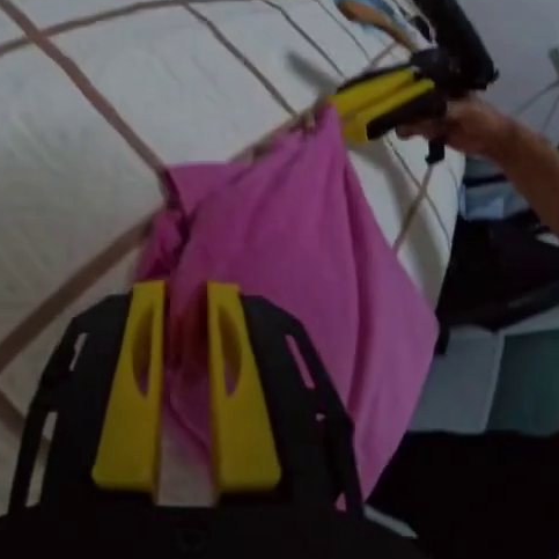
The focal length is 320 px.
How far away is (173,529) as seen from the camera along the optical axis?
1.74 inches

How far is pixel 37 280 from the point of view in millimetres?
162

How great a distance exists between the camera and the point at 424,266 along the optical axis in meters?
0.50

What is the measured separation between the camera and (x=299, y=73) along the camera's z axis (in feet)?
1.33

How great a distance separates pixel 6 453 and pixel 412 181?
2.049 feet

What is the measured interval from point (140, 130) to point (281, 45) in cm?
29.8

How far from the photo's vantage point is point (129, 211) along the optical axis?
21.2 centimetres

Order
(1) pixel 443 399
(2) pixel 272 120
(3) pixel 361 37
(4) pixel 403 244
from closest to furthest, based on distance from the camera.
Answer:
(2) pixel 272 120
(4) pixel 403 244
(3) pixel 361 37
(1) pixel 443 399

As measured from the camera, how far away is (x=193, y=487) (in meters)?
0.20

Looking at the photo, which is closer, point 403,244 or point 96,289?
point 96,289

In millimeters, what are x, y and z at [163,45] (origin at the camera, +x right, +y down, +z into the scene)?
(-101, -245, 272)

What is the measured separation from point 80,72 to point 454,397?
5.756ft

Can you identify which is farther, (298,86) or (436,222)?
(436,222)

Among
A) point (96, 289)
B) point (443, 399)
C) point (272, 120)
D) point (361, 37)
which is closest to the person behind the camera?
point (96, 289)

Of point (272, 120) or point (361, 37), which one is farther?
point (361, 37)

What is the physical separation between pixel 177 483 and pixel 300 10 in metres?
0.71

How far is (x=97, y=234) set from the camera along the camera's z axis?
19.4cm

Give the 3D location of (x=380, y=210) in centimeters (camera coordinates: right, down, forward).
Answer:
(14.0, -9.2, 44.0)

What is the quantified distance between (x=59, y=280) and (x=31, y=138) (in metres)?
0.11

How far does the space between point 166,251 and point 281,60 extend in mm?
343

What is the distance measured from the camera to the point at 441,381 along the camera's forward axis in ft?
5.09

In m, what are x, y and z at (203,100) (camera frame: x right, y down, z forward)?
(-0.064, -0.176, 0.285)

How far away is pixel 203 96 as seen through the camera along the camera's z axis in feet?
0.94
